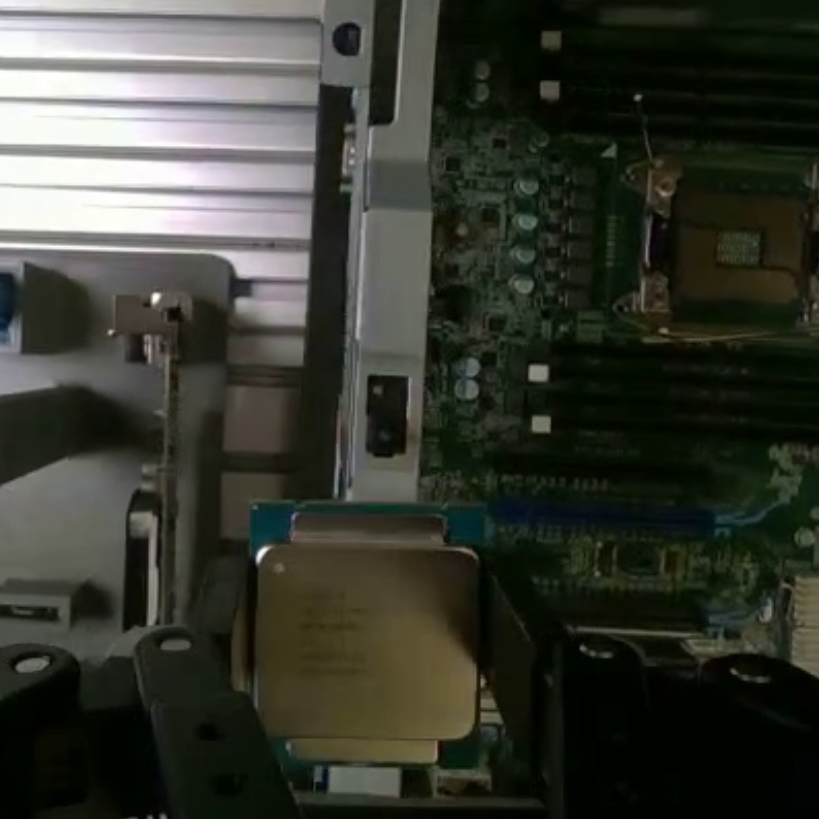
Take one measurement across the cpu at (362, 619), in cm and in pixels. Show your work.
Actual span ≈ 4.4 cm
Endpoints: (357, 762), (367, 504)
Span in the image = √((367 − 357)² + (762 − 504)²) = 258 px
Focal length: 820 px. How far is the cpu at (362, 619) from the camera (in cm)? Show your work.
Distance = focal length × actual span ÷ span in the image = 820 × 4.4 ÷ 258 = 14.0 cm
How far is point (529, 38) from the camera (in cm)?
34.4
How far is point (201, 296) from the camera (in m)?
0.366
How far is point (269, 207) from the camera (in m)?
0.369
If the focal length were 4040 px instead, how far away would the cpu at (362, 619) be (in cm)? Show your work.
Distance = focal length × actual span ÷ span in the image = 4040 × 4.4 ÷ 258 = 68.9 cm
